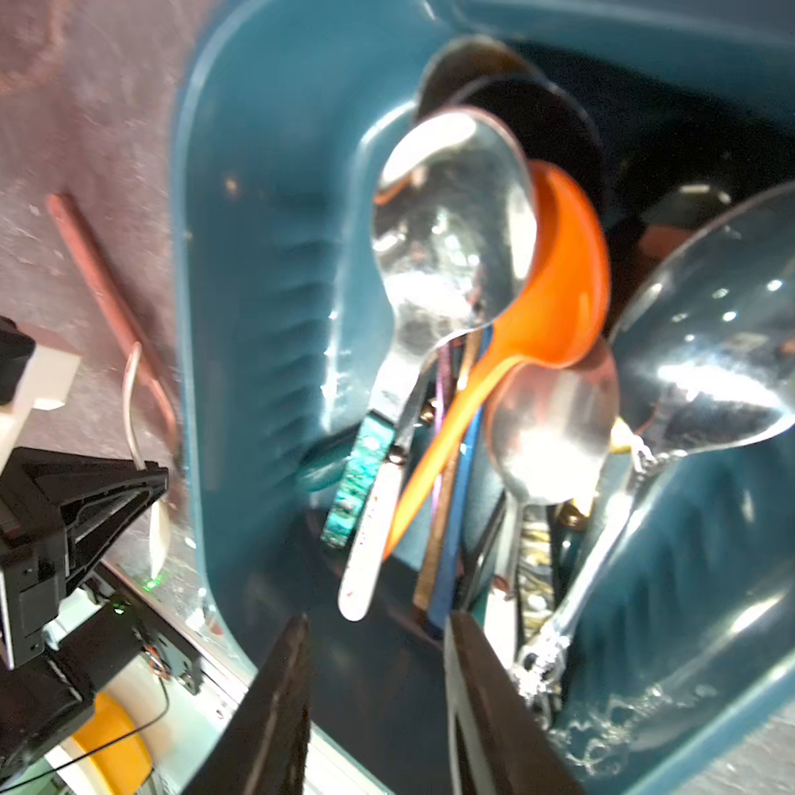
Direction to move the gripper sideways, away from the orange spoon at (546, 329): left.
In image coordinates, the gripper lies on the following side of the metal spoon at (551, 409): left.
